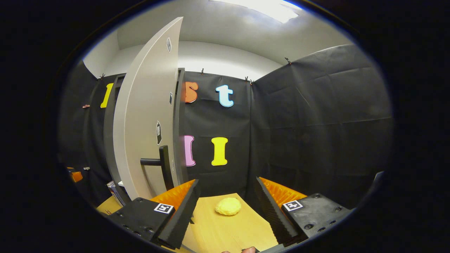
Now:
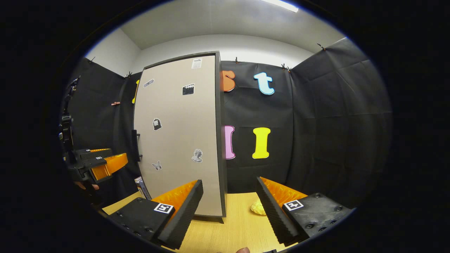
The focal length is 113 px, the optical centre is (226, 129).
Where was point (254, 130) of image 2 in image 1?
[212, 139]
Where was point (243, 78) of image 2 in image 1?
[206, 90]
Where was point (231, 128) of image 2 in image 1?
[191, 138]
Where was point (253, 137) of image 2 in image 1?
[211, 146]
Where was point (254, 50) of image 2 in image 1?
[222, 62]
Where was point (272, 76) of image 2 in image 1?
[234, 88]
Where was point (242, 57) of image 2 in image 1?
[208, 69]
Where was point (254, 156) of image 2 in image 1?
[213, 163]
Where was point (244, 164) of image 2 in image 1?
[204, 170]
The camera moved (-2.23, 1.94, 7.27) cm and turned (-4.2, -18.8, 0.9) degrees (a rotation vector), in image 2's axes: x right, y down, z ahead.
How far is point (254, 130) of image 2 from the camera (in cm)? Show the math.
Match in image 1: (212, 139)
Lens distortion: small
Corrected for the turn = (212, 139) rotated by (4.2, 18.8, -0.9) degrees = (250, 131)
Parallax in x = 250 - 254 = -4 px, too small to triangulate
Depth by eye ~ 81.9 cm
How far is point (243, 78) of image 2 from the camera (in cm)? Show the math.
Match in image 1: (206, 90)
Lens distortion: too large to triangulate
Depth by eye ~ 82.6 cm
